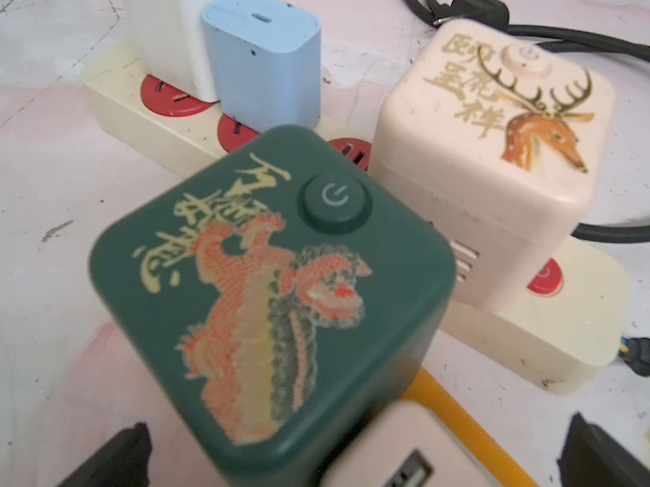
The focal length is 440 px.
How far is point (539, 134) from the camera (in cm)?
10.9
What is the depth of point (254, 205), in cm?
9.0
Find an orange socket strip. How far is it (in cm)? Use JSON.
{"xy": [520, 474], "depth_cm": 11.8}
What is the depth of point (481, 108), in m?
0.113
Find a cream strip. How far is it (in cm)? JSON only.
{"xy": [574, 346], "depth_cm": 14.3}
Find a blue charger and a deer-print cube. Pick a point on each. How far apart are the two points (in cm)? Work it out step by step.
Blue charger: pixel (264, 62), depth ≈ 15.6 cm
Deer-print cube: pixel (492, 143), depth ≈ 10.6 cm
Difference across the image ≈ 7.4 cm
Depth difference = 15.6 - 10.6 = 5.0 cm
Straight-line distance = sqrt(difference across the image^2 + depth difference^2) = sqrt(7.4^2 + 5.0^2) = 8.9 cm
